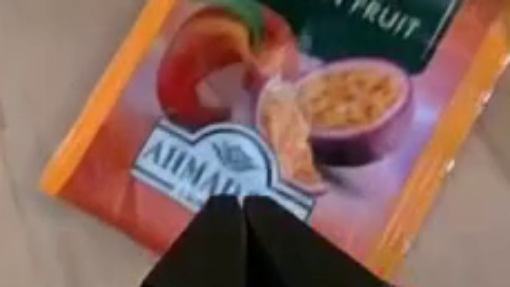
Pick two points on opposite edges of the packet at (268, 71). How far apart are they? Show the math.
Real size ~ 6.4 cm
Opposite edges: (146, 6), (448, 168)
Size in the image = sqrt((448 - 146)**2 + (168 - 6)**2) = 343 px
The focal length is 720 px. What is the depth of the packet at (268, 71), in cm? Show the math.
Distance = focal length * real size / size in the image = 720 * 6.4 / 343 = 13.4 cm
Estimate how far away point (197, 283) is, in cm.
7.5
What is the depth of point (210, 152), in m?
0.132
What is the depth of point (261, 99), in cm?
13.1
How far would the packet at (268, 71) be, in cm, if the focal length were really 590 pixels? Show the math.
Distance = focal length * real size / size in the image = 590 * 6.4 / 343 = 11.0 cm
